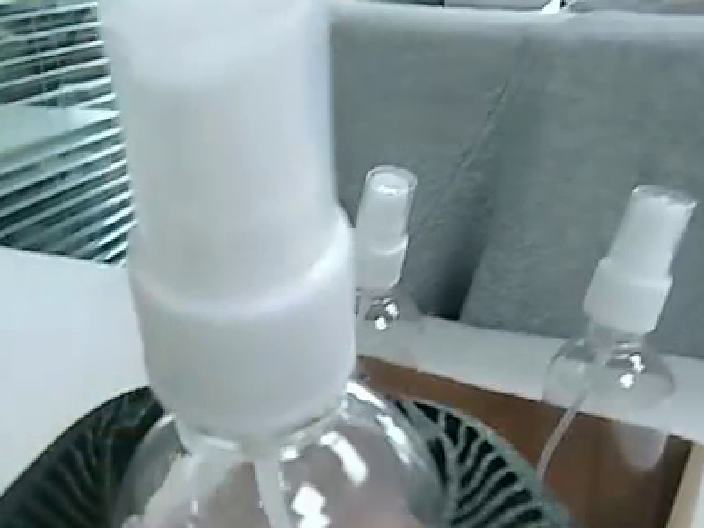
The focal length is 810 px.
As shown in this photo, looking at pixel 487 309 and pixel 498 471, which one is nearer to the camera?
pixel 498 471

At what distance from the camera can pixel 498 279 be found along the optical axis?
0.490 meters

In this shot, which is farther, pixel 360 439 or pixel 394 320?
pixel 394 320

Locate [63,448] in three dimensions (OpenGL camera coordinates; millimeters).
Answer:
(-38, -25, -105)

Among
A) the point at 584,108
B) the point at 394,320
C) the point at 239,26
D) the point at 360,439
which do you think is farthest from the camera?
the point at 584,108

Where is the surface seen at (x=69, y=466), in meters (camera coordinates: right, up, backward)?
(-0.037, -0.026, -0.102)

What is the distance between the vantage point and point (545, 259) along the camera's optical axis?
470 mm

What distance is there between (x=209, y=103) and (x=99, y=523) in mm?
55

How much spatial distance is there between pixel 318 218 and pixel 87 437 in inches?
1.96

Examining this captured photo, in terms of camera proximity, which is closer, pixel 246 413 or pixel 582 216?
pixel 246 413

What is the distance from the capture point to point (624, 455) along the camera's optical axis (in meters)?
0.311

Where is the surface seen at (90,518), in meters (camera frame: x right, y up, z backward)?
(-0.032, -0.032, -0.097)

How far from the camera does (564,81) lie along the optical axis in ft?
1.417

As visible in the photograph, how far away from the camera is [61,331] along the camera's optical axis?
0.540m

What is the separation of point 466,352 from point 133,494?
1.343 ft

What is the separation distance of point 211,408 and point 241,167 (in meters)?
0.028

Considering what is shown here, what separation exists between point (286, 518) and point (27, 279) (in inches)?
23.12

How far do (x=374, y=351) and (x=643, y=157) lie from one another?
19.8cm

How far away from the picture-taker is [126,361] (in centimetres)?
49.9

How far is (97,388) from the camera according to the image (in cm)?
46.8

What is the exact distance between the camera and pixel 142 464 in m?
0.105

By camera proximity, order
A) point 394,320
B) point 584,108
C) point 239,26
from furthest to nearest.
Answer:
1. point 584,108
2. point 394,320
3. point 239,26

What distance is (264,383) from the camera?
0.086m
